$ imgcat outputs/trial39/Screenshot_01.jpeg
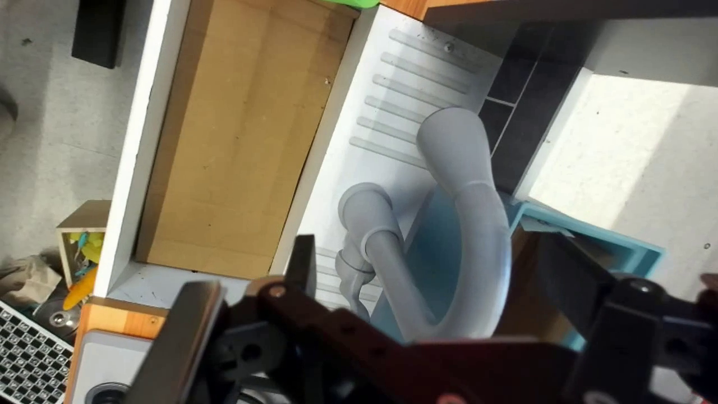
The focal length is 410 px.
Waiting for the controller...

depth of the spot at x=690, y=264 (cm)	131.9
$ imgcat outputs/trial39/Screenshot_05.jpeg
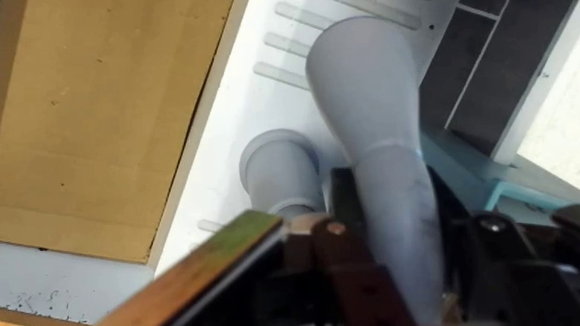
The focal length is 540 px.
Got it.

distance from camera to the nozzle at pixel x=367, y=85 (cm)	17.0
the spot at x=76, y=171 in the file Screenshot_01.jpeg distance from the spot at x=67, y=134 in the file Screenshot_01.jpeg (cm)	8.0
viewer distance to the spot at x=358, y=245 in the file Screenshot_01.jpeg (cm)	33.2
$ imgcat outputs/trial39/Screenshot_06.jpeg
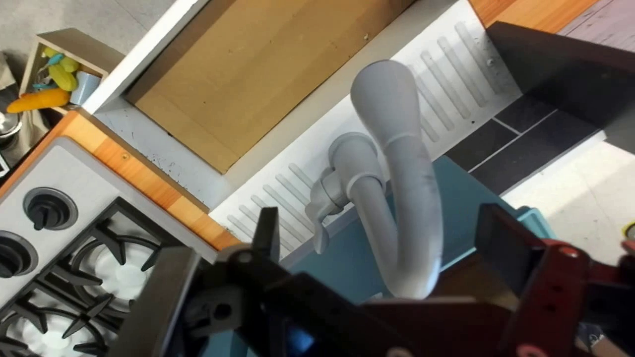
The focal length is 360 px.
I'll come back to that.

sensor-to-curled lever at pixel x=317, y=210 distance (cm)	33.8
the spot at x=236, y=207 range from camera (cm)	40.8
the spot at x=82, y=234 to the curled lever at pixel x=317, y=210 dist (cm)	24.9
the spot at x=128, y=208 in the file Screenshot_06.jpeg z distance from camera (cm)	37.2
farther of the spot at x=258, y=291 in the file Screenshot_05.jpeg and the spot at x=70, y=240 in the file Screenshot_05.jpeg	spot at x=70, y=240 in the file Screenshot_05.jpeg
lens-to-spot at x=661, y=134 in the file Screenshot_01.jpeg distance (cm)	114.1
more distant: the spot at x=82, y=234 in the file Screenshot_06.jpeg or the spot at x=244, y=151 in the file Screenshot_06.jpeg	spot at x=244, y=151 in the file Screenshot_06.jpeg
